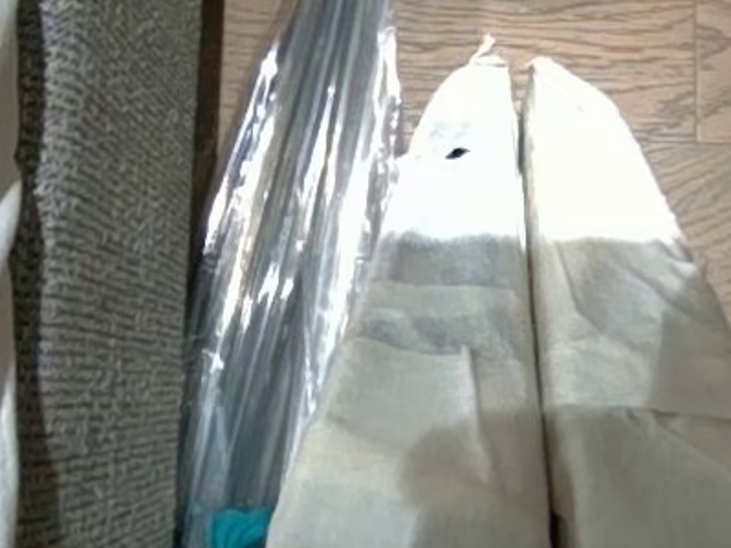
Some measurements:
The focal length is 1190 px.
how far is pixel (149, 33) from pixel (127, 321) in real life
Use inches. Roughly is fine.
4
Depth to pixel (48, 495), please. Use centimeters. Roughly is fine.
36
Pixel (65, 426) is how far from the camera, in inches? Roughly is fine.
15
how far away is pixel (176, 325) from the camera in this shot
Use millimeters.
530
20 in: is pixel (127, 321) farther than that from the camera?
No.
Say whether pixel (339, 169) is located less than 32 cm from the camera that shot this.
No.
